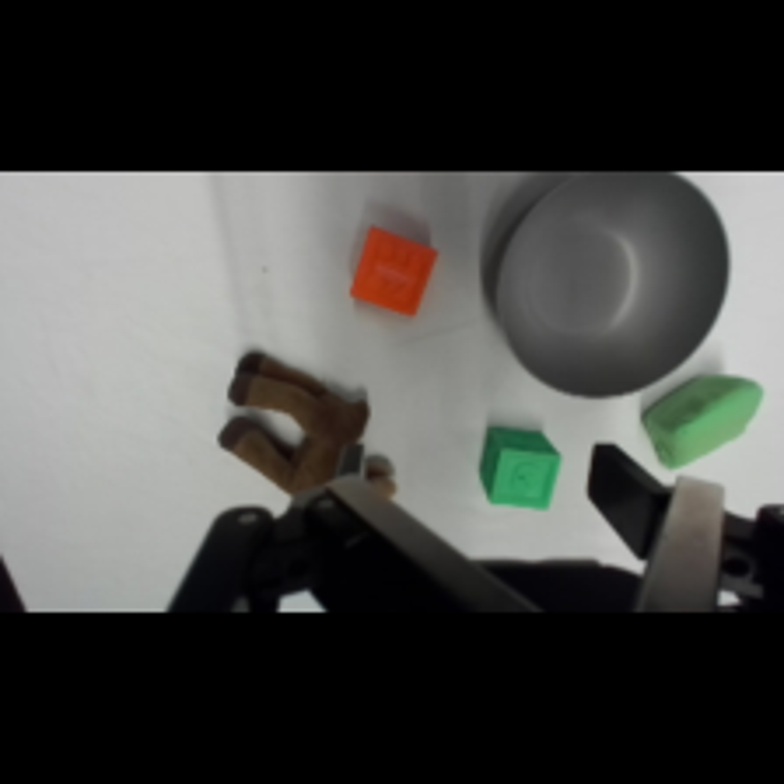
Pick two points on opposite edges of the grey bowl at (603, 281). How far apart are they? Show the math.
Real size ≈ 17.8 cm
Opposite edges: (495, 287), (726, 287)
Apparent size = 726 - 495 = 231 px
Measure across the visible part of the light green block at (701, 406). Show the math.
Real size ≈ 6.2 cm
Opposite edges: (688, 379), (719, 442)
Apparent size = √((719 - 688)² + (442 - 379)²) = 70 px
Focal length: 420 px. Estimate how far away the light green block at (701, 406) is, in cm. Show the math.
Distance = focal length × real size / apparent size = 420 × 6.2 / 70 = 37.2 cm
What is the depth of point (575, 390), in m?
0.35
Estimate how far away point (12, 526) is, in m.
0.46
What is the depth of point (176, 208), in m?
0.36
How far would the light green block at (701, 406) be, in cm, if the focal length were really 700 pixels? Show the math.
Distance = focal length × real size / apparent size = 700 × 6.2 / 70 = 62.0 cm
